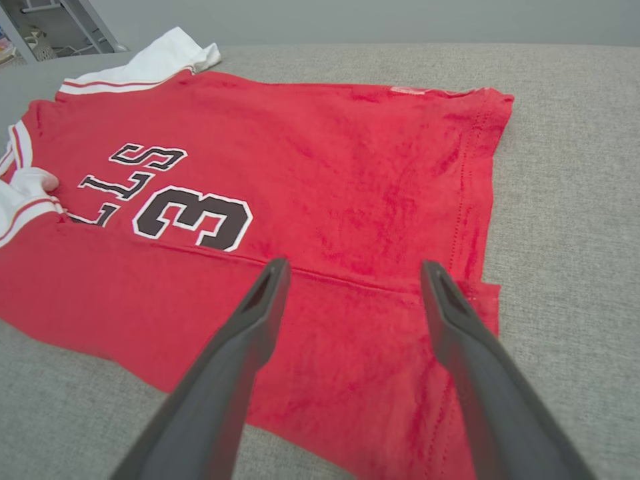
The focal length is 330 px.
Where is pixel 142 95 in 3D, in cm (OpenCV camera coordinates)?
(-16.9, -13.8, 31.8)

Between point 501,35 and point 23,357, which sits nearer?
point 23,357

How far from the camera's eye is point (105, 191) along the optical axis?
0.843 ft

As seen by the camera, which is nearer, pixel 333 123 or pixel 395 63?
pixel 333 123

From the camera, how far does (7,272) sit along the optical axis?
23.1 centimetres

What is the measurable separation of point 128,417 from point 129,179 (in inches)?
6.67

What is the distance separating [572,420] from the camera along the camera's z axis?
0.13 metres

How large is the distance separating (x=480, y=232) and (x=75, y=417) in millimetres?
243

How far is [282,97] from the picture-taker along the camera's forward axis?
0.895 ft

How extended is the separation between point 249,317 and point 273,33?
630 millimetres

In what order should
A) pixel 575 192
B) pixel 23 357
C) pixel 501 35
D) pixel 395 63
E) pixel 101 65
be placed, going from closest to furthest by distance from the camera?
pixel 575 192 < pixel 23 357 < pixel 395 63 < pixel 101 65 < pixel 501 35

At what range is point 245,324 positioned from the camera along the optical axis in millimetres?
81

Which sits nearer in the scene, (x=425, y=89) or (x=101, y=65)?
(x=425, y=89)

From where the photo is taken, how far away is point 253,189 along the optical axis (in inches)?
8.80

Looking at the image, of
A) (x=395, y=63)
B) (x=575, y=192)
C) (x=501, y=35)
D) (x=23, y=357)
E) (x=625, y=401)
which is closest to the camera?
(x=625, y=401)

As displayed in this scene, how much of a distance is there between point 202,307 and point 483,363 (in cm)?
15.8

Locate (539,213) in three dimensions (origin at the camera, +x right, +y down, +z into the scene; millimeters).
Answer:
(124, -15, 176)

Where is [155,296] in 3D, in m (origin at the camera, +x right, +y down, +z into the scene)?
(-0.098, 0.034, 0.199)

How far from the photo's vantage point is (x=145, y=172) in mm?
257

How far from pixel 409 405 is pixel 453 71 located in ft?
0.85

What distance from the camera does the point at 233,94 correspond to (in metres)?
0.28

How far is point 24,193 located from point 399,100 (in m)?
0.29

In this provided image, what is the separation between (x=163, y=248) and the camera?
0.21 metres
